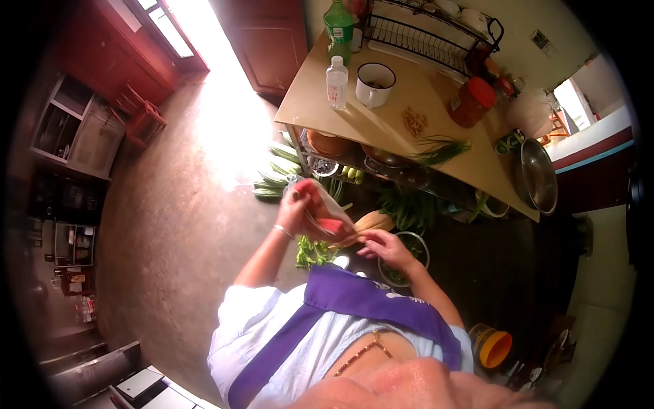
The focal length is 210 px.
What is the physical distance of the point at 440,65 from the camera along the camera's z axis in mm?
652

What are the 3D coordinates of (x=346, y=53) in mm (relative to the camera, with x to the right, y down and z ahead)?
(86, -625, 620)

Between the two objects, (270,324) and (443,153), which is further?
(443,153)

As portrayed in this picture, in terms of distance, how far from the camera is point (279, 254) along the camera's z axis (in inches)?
18.82

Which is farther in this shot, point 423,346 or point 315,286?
point 315,286

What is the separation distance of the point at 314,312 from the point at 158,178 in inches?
80.37

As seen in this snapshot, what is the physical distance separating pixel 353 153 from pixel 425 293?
80.0 cm

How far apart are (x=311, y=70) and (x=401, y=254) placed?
734 mm

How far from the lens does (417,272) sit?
41.5cm

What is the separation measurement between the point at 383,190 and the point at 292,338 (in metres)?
1.21

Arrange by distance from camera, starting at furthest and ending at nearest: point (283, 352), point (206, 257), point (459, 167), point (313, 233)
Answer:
point (206, 257) → point (459, 167) → point (313, 233) → point (283, 352)

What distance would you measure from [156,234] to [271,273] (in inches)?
66.11

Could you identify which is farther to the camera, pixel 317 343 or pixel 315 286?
pixel 315 286

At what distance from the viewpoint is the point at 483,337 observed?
1.12m

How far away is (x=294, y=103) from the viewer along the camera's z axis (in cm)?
67.2

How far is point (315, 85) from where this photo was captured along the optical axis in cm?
67.2

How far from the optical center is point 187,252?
1429 mm

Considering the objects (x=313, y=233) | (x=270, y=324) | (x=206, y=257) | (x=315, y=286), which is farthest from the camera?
(x=206, y=257)

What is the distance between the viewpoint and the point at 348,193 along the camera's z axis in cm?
147.4

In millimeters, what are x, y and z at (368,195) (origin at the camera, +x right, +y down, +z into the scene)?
(342, -160, 1567)

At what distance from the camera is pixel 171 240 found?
1439 mm

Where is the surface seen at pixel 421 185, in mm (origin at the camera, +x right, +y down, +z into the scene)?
(481, -155, 949)

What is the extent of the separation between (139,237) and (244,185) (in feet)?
4.28
